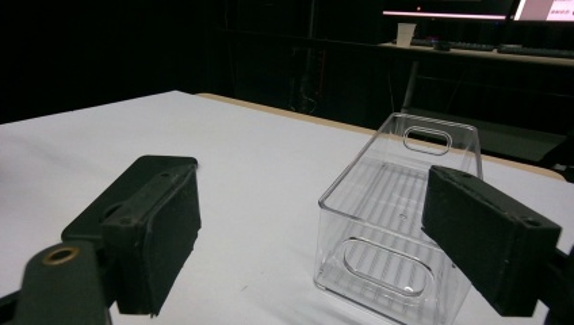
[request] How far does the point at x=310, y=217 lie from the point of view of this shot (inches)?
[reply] Roughly 11.8 inches.
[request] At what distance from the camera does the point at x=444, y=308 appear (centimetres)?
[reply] The depth is 17.1 centimetres.
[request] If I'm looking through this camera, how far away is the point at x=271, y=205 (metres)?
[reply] The point at x=271, y=205 sits about 0.316 metres away.
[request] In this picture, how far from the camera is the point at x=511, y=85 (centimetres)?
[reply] It's roughly 163.9 centimetres from the lens.
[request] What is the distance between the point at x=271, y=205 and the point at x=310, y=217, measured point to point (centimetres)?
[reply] 4.5 centimetres
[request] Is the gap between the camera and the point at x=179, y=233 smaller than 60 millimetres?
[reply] Nope
